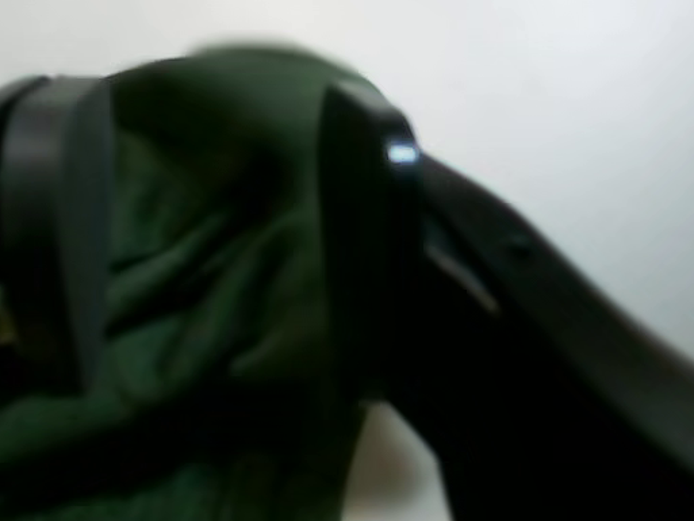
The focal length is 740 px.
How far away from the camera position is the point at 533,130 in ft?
0.695

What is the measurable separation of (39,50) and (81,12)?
0.019 m

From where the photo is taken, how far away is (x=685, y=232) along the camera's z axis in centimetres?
20.2

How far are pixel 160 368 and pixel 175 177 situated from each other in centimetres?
4.9

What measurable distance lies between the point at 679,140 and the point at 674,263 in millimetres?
34

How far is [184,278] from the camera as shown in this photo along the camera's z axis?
0.183m

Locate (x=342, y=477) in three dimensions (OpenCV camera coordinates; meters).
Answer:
(-0.002, 0.046, 0.169)

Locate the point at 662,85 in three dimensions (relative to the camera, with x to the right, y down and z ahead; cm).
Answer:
(8.3, -4.8, 21.4)

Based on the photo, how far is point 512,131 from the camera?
212 mm

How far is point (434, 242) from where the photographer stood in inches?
3.44

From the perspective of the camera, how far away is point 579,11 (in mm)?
222

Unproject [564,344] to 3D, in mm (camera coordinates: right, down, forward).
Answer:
(18, 7, 71)

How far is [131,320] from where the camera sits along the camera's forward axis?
0.590 feet

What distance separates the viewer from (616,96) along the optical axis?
214mm

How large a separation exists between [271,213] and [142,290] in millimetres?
37

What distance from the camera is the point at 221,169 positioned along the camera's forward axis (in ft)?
0.619

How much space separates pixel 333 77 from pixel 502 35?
1.96 inches

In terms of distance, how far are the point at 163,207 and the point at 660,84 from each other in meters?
0.138
